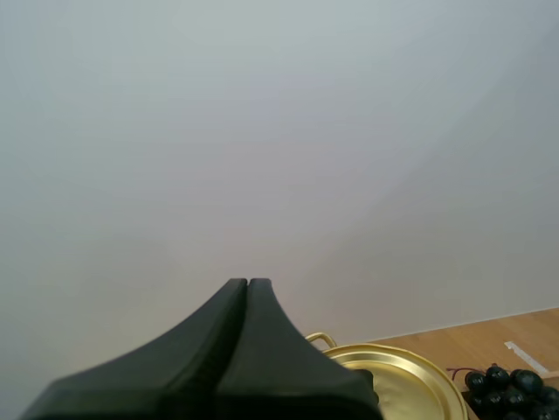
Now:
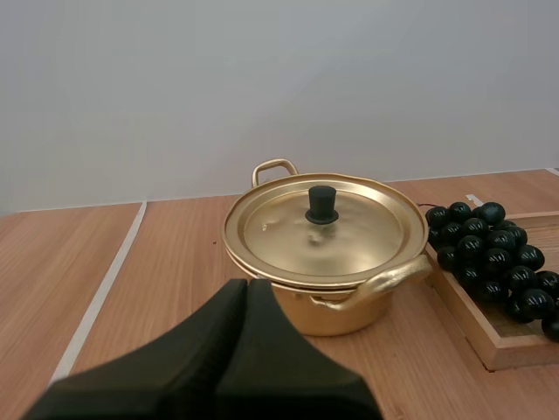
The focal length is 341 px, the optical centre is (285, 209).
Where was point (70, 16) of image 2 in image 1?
[146, 229]
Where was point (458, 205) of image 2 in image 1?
[495, 370]
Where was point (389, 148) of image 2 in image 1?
[418, 301]
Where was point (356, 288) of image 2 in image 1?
out of view
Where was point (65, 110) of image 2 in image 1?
[135, 298]
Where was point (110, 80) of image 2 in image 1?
[172, 271]
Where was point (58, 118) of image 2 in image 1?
[129, 305]
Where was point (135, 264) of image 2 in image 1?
out of view
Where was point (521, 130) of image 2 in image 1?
[544, 270]
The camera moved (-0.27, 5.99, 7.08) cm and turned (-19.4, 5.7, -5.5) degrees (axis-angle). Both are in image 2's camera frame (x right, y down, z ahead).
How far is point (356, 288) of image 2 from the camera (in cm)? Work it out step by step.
Same point in image 1: out of view, so can't triangulate
Depth by eye ≈ 21.4 cm
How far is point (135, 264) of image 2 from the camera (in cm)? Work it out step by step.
Same point in image 1: out of view, so can't triangulate
Depth by eye ≈ 36.3 cm
